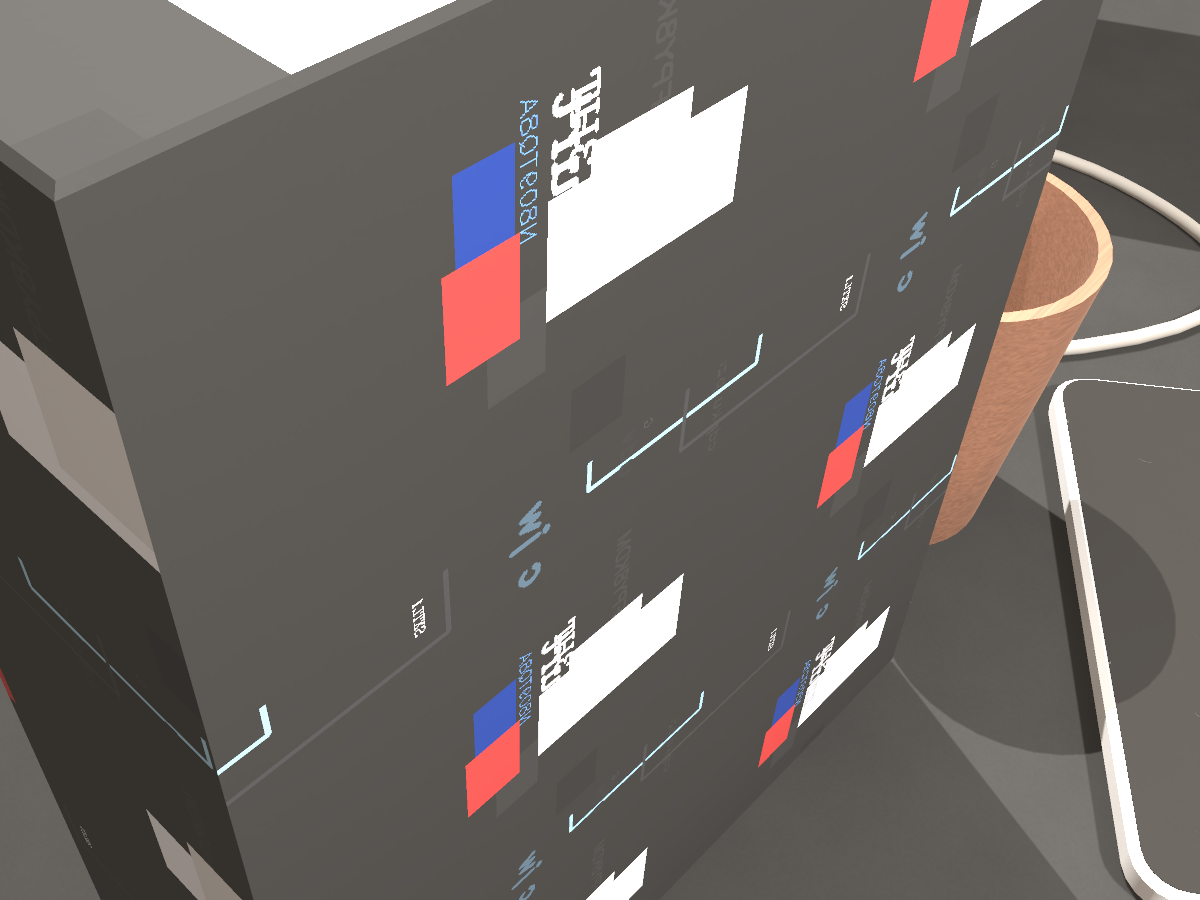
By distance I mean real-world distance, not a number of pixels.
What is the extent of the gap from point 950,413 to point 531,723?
0.362ft

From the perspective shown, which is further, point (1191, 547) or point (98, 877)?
point (1191, 547)

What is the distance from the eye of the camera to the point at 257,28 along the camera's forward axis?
0.101 metres

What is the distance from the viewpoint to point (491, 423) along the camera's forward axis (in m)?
0.138

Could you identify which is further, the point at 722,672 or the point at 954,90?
the point at 722,672

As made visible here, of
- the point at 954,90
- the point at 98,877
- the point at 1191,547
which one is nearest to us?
the point at 954,90

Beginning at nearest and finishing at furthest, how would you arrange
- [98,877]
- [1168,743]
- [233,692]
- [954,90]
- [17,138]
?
[17,138] → [233,692] → [954,90] → [98,877] → [1168,743]

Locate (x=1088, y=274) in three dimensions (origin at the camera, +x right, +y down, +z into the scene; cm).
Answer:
(10.6, -3.8, 30.1)

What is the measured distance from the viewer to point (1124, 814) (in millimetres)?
287

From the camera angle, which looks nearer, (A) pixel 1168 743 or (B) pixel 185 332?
(B) pixel 185 332

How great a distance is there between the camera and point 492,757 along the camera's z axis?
7.09 inches

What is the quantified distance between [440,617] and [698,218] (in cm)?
5.1

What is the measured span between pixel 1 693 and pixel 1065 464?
10.28 inches

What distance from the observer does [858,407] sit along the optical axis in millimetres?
216

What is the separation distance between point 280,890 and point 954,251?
0.133 m

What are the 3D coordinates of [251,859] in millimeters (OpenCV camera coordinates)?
(-37, 43, 147)

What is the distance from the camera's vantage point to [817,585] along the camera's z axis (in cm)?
24.8

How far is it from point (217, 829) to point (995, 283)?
155 millimetres

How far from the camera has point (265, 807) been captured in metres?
0.144

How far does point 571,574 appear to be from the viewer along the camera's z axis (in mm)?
170

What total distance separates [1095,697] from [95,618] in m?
0.242

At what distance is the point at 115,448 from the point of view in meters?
0.104

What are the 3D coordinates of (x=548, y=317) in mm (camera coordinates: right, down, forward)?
(-5, -13, 136)
